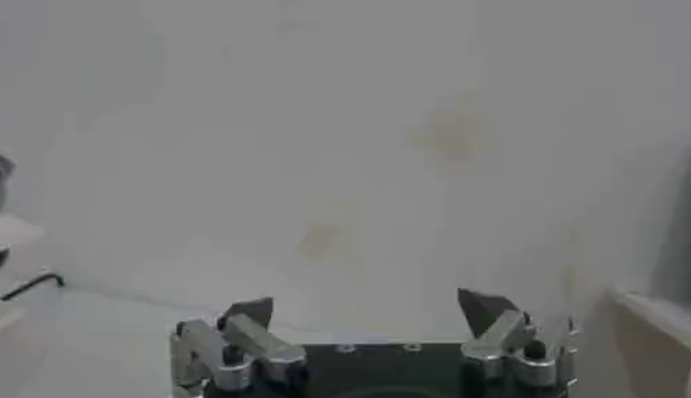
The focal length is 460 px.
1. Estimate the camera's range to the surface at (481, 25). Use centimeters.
about 59.7cm
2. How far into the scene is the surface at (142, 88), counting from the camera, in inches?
about 24.3in
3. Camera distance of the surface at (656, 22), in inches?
about 23.6in
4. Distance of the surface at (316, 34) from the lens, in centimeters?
about 60.1cm
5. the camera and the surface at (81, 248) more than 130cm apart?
no
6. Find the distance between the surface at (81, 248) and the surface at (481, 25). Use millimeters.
about 638mm
